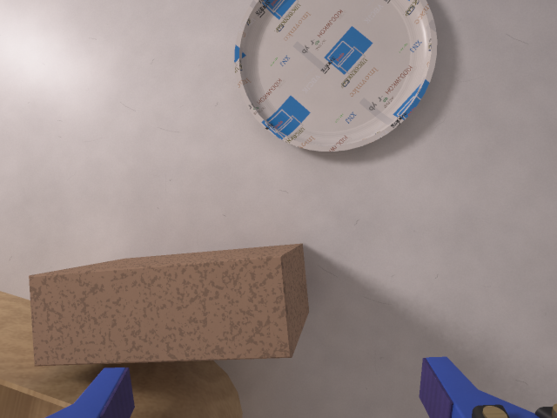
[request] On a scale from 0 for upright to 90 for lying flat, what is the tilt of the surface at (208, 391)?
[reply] approximately 0 degrees
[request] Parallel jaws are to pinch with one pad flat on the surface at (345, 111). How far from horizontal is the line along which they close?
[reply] approximately 90 degrees
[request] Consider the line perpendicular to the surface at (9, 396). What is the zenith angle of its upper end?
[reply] approximately 0 degrees
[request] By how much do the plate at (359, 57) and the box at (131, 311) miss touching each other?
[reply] approximately 6.2 cm
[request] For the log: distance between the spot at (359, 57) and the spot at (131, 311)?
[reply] approximately 20.9 cm
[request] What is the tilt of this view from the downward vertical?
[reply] approximately 10 degrees
